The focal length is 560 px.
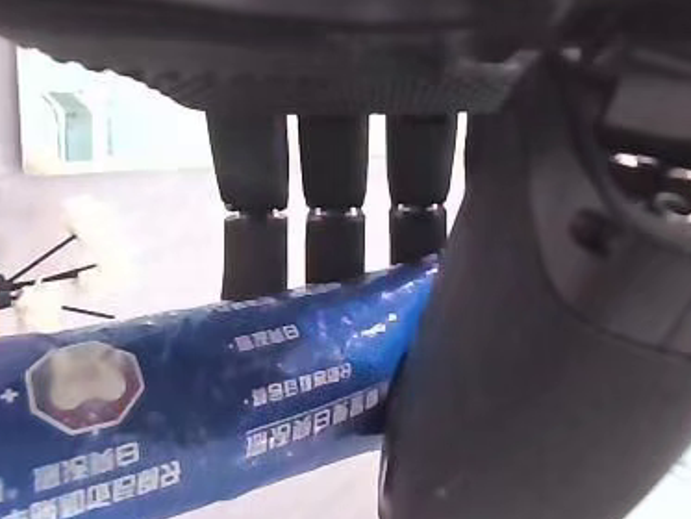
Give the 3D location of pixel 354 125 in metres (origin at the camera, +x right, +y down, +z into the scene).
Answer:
(0.002, -0.030, 0.122)

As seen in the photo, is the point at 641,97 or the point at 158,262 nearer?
the point at 641,97

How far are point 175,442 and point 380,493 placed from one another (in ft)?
0.12

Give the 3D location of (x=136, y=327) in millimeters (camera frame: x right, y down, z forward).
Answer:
(-34, 11, 93)

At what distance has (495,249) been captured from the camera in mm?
67

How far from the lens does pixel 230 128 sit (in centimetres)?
11.4

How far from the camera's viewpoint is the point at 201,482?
0.292ft

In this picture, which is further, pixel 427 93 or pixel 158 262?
pixel 158 262

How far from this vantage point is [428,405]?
0.271 ft

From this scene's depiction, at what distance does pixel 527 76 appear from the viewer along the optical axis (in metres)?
0.06

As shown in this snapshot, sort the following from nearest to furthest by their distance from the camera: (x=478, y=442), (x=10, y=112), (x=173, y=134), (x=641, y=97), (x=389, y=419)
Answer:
(x=641, y=97) < (x=478, y=442) < (x=389, y=419) < (x=10, y=112) < (x=173, y=134)

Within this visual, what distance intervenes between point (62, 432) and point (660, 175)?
3.25 inches

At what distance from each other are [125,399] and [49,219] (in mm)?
447

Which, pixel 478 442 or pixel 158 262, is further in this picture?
pixel 158 262

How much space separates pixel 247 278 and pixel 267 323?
0.099 ft

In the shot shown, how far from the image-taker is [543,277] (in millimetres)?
62

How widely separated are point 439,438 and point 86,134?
1.482 ft

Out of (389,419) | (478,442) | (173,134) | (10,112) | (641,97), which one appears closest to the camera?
(641,97)

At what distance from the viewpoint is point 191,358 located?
0.297ft

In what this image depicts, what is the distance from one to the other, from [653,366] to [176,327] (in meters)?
0.07

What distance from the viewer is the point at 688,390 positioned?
61 mm

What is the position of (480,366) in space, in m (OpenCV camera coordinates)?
(0.018, 0.014, 0.072)

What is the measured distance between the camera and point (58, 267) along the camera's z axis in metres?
0.50
